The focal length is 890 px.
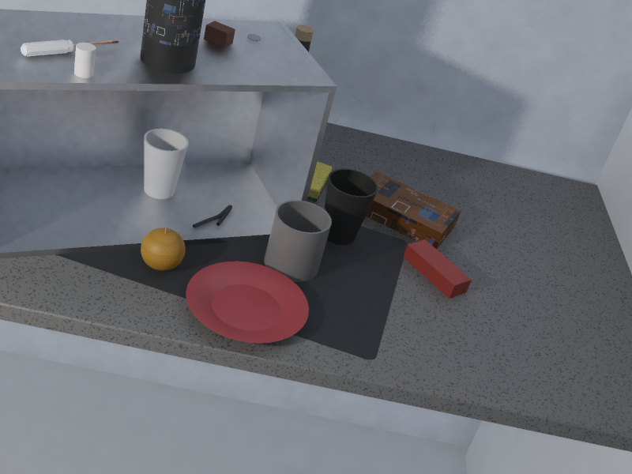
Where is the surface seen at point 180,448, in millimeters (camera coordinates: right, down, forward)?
(-326, 508, 2129)

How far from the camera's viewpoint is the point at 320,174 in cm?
156.2

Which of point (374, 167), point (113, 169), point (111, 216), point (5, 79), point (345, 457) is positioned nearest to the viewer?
point (5, 79)

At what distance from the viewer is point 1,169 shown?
1.384 meters

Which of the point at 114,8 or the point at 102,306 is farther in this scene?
the point at 114,8

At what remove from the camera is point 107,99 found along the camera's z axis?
1.384 metres

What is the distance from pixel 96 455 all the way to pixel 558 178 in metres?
1.210

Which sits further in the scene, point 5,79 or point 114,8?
point 114,8

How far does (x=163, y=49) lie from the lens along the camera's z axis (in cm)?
117.3

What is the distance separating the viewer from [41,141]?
1382 millimetres

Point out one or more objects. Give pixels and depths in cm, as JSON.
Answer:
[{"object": "block", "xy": [219, 34], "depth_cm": 128.9}, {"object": "cup", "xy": [163, 161], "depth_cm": 136.5}, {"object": "plate", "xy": [247, 302], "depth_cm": 126.7}]

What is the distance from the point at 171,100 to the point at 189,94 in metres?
0.031

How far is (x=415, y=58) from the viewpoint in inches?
68.50

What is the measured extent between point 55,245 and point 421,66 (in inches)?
32.74

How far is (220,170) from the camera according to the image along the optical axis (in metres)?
1.526

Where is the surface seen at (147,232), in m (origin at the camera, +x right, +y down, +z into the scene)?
(-0.255, -0.007, 1.336)

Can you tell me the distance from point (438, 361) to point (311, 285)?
8.73 inches

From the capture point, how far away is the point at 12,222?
50.57 inches
